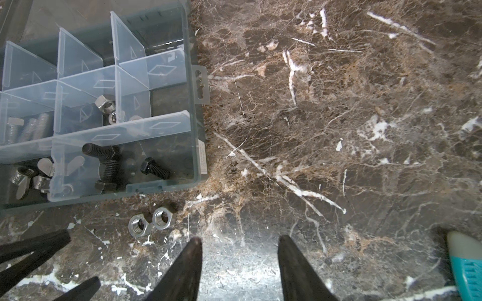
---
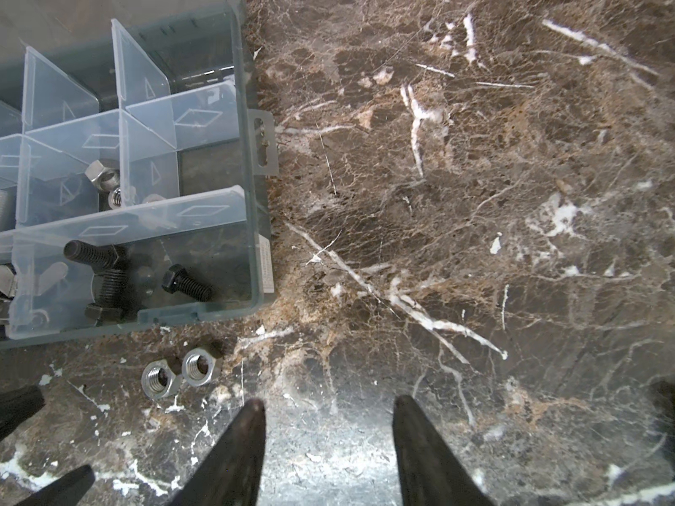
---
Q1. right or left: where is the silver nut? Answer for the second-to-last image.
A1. left

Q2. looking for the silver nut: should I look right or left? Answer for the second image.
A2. left

